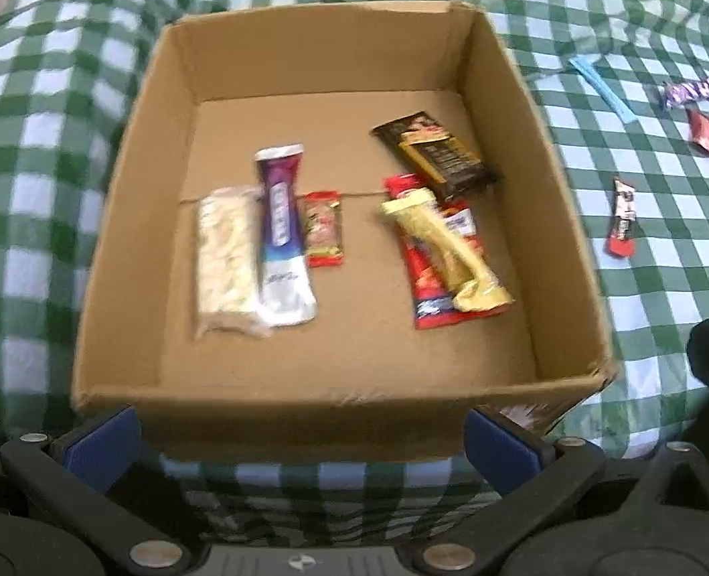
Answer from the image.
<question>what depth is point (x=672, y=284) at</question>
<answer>14.5 in.</answer>
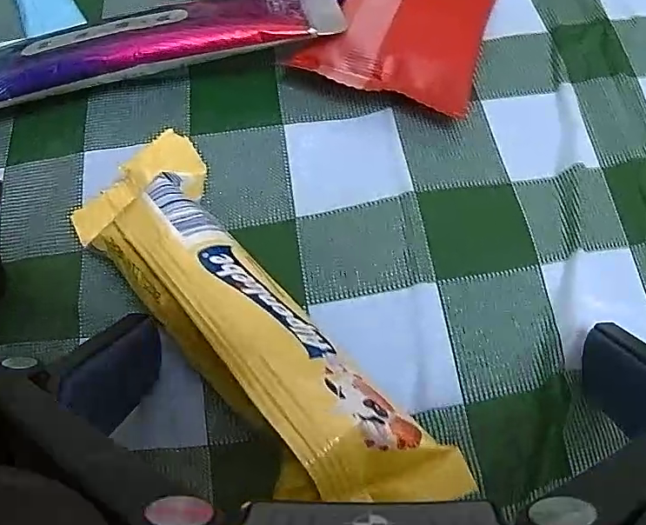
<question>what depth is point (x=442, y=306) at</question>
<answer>5.9 in.</answer>
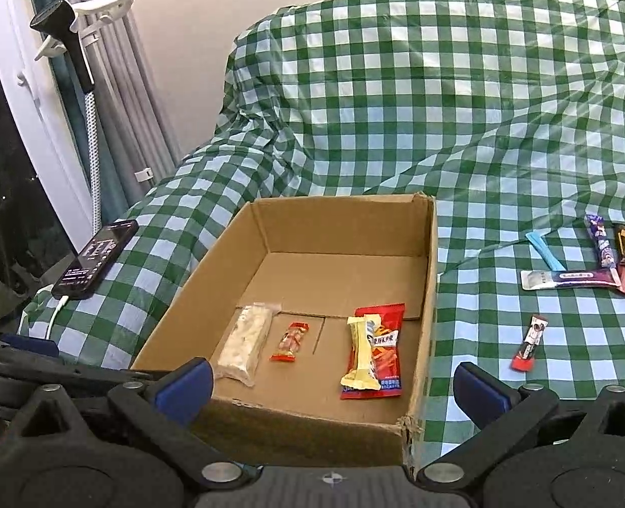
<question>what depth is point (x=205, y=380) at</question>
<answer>4.8 in.</answer>
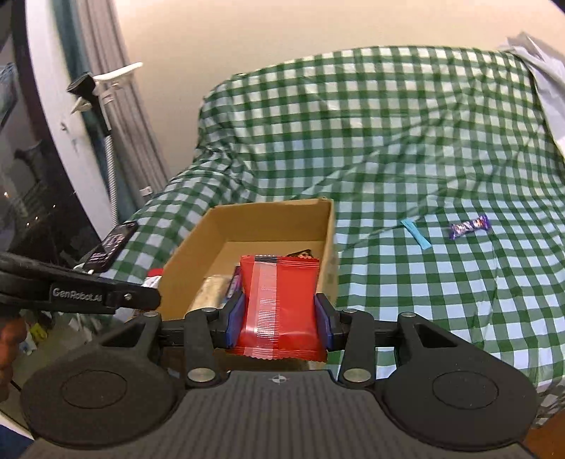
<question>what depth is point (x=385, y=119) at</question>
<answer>25.3 in.</answer>
